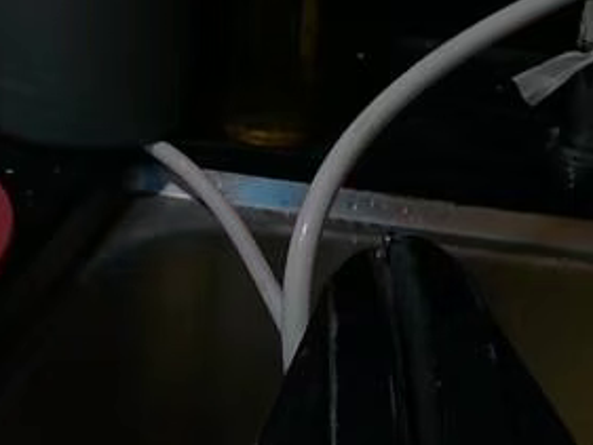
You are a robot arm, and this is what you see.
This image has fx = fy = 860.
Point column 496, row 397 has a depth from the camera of 7.6 centimetres.
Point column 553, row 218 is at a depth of 47.2 centimetres.
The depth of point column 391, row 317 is 8.9 centimetres.
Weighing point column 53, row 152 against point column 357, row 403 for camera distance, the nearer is point column 357, row 403.
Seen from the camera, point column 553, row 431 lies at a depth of 7.4 centimetres.
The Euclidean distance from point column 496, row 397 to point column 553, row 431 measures 0.5 centimetres.
